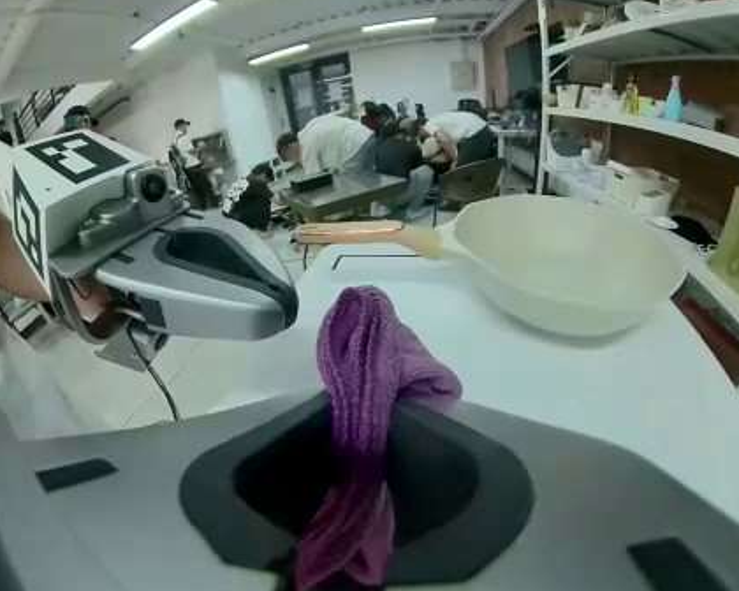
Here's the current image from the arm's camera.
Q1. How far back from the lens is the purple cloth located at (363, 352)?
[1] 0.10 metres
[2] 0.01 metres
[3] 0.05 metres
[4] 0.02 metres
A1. [1] 0.10 metres

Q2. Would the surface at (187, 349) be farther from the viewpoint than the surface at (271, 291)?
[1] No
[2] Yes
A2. [2] Yes

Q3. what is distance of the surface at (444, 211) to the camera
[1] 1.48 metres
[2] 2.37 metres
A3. [2] 2.37 metres

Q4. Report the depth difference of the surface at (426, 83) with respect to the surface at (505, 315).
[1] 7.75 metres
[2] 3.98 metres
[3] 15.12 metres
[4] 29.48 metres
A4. [2] 3.98 metres

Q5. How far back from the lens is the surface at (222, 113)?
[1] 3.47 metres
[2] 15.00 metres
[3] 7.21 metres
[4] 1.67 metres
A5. [1] 3.47 metres

